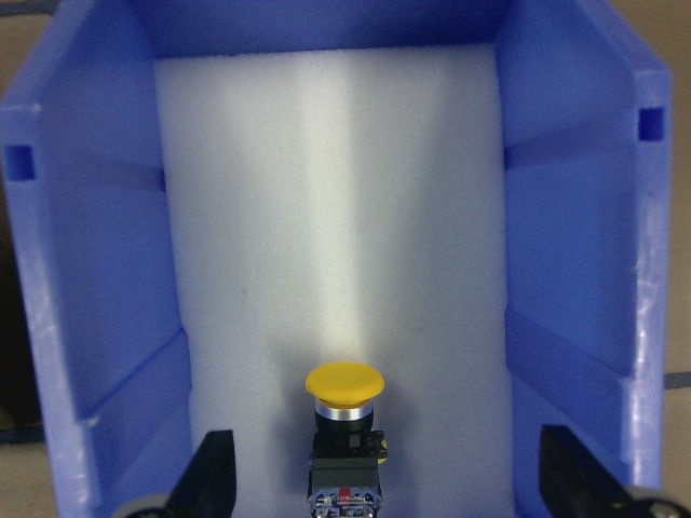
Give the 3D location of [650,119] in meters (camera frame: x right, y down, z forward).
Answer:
(0.094, -0.043, 0.155)

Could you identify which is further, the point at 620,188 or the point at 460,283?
the point at 460,283

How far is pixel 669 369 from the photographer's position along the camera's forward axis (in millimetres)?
310

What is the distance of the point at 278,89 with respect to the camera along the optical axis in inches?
9.97

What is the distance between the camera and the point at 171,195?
0.839 ft

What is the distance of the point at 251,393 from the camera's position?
0.880 feet

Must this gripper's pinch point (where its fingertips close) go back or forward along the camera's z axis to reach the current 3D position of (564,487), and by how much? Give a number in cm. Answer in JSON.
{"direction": "back", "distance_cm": 3.1}

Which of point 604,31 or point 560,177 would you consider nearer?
point 604,31

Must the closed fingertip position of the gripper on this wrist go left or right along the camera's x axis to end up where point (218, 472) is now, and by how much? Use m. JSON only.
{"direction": "left", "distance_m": 0.045}

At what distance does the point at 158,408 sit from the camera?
219 mm

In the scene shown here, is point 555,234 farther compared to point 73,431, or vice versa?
point 555,234

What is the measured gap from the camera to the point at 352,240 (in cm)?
26.2

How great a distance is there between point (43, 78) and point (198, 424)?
18.4cm

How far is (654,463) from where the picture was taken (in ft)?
0.556

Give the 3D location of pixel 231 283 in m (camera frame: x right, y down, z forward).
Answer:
(-0.061, 0.013, 0.262)

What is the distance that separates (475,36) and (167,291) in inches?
7.81

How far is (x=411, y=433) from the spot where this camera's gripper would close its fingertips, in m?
0.122

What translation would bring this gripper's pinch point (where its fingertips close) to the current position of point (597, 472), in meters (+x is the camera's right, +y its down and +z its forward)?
(0.047, -0.008, -0.043)

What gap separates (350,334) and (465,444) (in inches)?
3.51

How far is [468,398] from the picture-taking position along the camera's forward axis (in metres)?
0.273

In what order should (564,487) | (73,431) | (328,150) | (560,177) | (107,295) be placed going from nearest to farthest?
1. (564,487)
2. (73,431)
3. (107,295)
4. (560,177)
5. (328,150)

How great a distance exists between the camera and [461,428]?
0.275 meters

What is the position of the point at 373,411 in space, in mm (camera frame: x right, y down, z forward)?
(13, 76, 251)

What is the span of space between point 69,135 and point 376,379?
0.169 m

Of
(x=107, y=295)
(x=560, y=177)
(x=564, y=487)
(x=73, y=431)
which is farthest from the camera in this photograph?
(x=560, y=177)

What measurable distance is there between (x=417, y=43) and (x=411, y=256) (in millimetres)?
107

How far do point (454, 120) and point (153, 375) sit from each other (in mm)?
189
